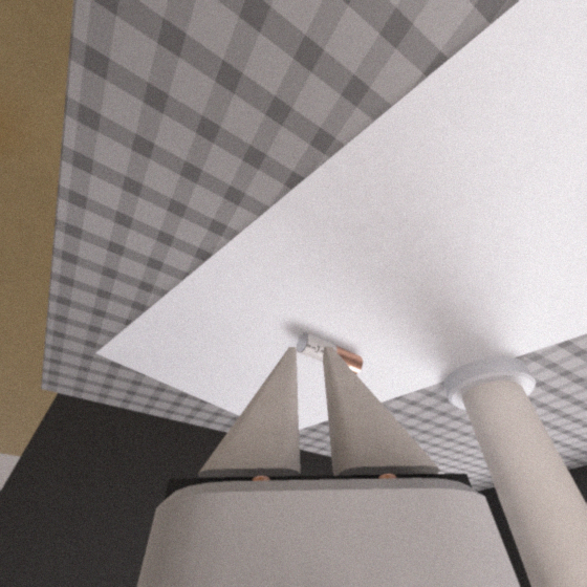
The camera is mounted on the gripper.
distance from camera to pixel <160, 266> = 25.3 centimeters
pixel <323, 72> depth estimate = 15.9 centimeters
far object pixel <262, 230> vs the battery near <316, 350> = The battery near <316, 350>
